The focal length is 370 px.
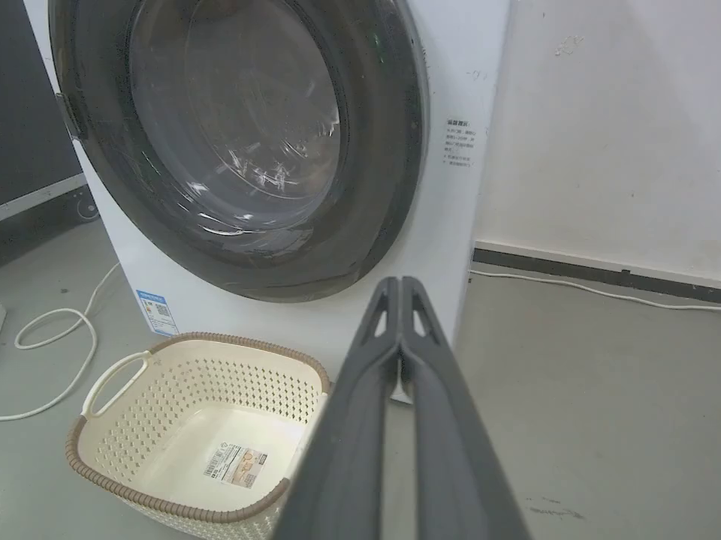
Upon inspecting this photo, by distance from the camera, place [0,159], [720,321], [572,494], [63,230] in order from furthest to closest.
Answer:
[63,230], [0,159], [720,321], [572,494]

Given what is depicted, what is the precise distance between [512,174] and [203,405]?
84.6 centimetres

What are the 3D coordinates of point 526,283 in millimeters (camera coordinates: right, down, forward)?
(451, 38, 963)

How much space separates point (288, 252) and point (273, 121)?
0.566ft

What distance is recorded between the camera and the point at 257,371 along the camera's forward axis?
62.0cm

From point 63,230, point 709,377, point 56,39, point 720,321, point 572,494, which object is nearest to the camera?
point 56,39

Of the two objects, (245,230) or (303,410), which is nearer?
(245,230)

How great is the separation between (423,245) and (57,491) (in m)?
0.657

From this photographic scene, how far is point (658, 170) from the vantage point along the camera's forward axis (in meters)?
0.769

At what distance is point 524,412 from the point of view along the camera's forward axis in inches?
25.52

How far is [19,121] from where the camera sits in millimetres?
1044

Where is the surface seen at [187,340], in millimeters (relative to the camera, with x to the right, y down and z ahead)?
(-277, 114, 615)

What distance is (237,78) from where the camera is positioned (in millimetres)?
471

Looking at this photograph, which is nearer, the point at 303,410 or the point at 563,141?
the point at 303,410

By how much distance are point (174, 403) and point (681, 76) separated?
114.2 centimetres

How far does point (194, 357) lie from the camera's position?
0.631 meters

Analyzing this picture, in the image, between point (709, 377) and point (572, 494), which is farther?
point (709, 377)

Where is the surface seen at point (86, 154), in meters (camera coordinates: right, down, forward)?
(-0.390, -0.165, 0.545)

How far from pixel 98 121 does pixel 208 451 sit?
1.679 ft

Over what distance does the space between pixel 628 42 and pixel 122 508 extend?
120.2 cm

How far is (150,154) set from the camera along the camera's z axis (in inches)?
21.13

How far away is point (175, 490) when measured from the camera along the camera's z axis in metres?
0.556

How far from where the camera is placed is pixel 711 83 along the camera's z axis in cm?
65.5
